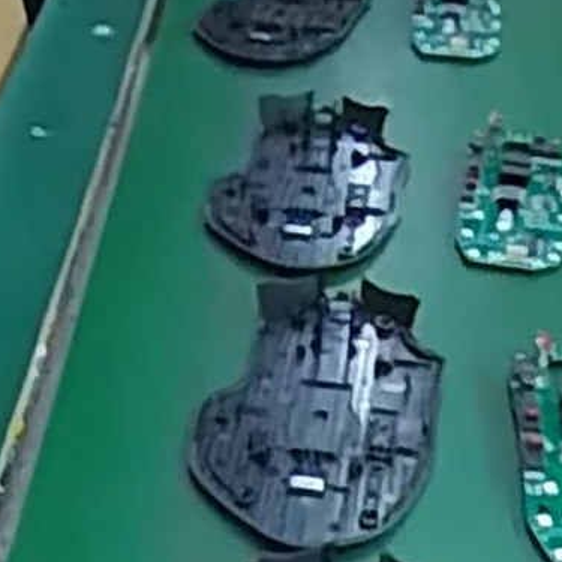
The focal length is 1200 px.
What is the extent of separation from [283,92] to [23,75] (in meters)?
0.120

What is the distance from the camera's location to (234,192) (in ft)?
1.577

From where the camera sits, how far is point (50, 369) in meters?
0.415

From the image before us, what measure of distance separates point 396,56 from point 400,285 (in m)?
0.164

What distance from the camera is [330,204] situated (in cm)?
48.3

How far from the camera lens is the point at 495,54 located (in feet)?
1.881

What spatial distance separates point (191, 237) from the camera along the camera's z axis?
47.2 cm

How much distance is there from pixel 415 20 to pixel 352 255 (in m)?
0.176

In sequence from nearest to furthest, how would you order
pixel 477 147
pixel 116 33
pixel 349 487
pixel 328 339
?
pixel 349 487 < pixel 328 339 < pixel 477 147 < pixel 116 33

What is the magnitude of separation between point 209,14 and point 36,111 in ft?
0.363

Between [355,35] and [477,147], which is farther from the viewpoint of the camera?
[355,35]

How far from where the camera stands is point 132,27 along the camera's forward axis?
1.840 feet

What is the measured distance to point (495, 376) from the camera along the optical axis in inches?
15.88

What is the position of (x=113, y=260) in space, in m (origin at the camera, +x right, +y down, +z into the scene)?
(-0.065, -0.008, 0.469)

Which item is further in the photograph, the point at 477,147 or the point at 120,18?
the point at 120,18

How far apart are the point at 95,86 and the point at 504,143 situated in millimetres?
179

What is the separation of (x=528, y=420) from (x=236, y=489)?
98 millimetres

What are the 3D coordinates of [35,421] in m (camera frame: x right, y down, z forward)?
(-0.082, 0.047, 0.400)

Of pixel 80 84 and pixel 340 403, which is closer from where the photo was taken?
pixel 340 403

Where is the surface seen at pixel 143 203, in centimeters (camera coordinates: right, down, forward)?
(-5.4, -3.0, 47.7)

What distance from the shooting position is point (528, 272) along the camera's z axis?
1.495 ft

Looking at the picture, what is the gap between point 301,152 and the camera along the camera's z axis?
507 millimetres

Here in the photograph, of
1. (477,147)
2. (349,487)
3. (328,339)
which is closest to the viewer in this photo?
(349,487)
